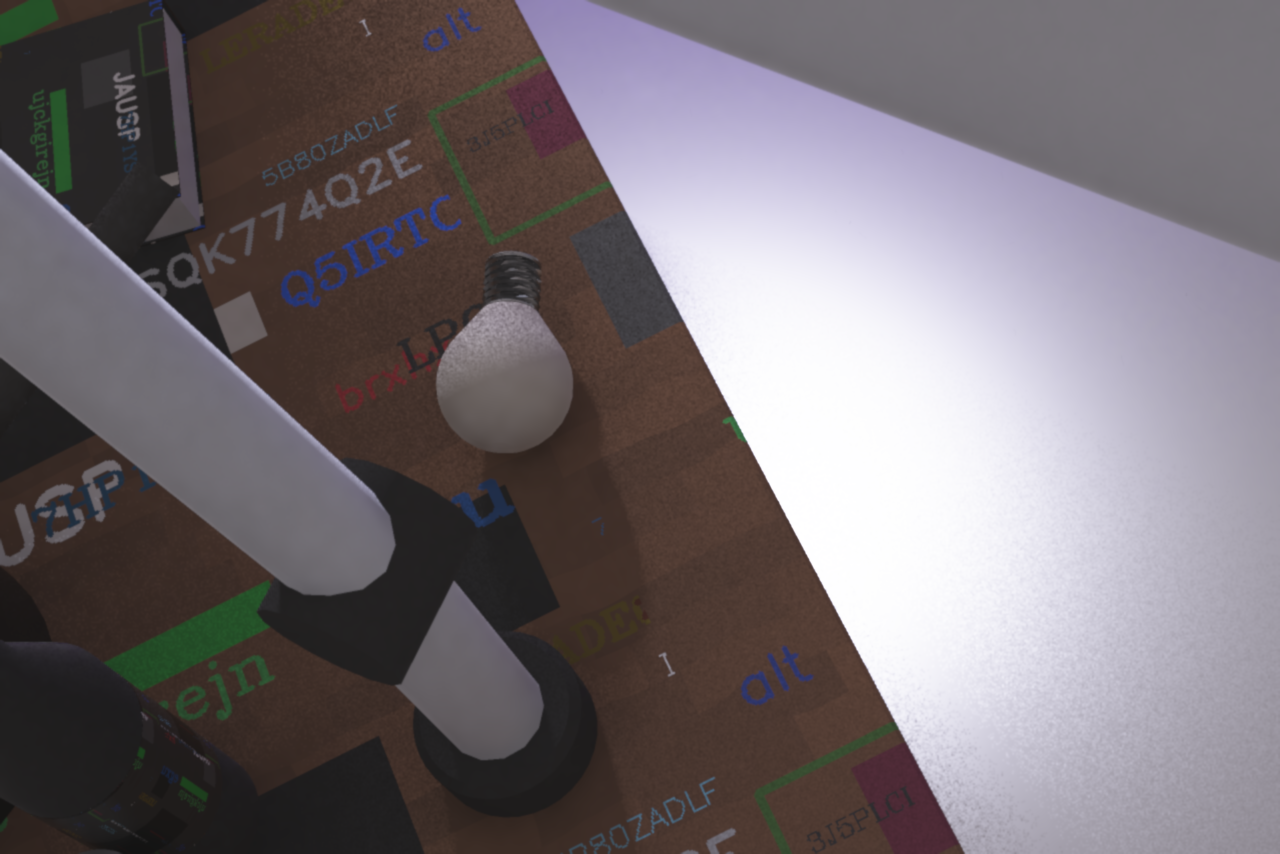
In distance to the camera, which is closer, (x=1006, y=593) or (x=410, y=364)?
(x=410, y=364)

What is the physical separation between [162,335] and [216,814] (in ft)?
1.043

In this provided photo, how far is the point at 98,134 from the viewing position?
1.021 metres

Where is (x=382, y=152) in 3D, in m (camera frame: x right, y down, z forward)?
(-0.124, -0.132, 1.016)

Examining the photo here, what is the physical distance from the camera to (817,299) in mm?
1992

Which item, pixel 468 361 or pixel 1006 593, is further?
pixel 1006 593

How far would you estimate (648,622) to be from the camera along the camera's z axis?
2.885 ft

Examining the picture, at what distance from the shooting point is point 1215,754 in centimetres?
172.6

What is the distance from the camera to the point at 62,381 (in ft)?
1.870

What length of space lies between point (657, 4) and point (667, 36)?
1930 millimetres

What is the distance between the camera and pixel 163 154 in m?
1.006

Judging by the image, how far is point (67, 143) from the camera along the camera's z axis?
40.25 inches

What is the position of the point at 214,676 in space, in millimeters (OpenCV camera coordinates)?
(-184, 108, 913)

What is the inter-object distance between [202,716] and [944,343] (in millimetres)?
1155

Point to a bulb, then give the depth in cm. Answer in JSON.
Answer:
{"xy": [506, 364], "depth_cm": 88.2}

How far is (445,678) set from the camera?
2.463ft

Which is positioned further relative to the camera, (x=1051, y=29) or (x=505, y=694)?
(x=505, y=694)

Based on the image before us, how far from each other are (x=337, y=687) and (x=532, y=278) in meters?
0.196
